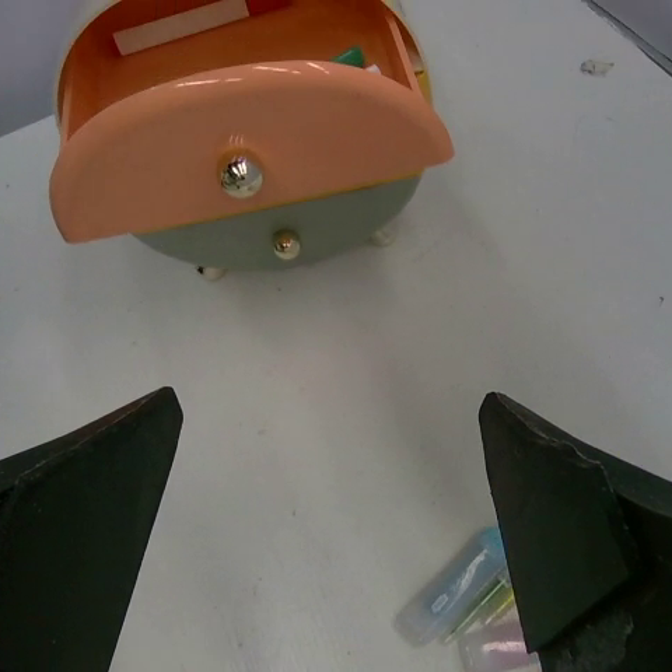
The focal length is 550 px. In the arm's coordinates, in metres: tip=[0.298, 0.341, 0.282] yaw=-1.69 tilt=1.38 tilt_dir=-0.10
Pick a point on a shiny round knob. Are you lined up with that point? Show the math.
Shiny round knob: pixel (241, 175)
Spot straight below the gripper: (381, 545)
Error right in the picture ~ -0.051 m
Error up in the picture ~ 0.134 m
Picture right, in the arm's axes = (cos(yaw), sin(yaw)) = (cos(-1.69), sin(-1.69)) = (-0.119, -0.993)
Picture up, in the arm's axes = (-sin(yaw), cos(yaw)) = (0.993, -0.119)
Move = error right * picture right + error up * picture up = -0.051 * (-0.119, -0.993) + 0.134 * (0.993, -0.119) = (0.139, 0.035) m
Goal = tip + move = (0.298, 0.341) + (0.139, 0.035) = (0.437, 0.376) m
Distance to move = sqrt(0.139**2 + 0.035**2) = 0.143 m
Lined up (within 0.02 m)? 0.143 >= 0.02, so no
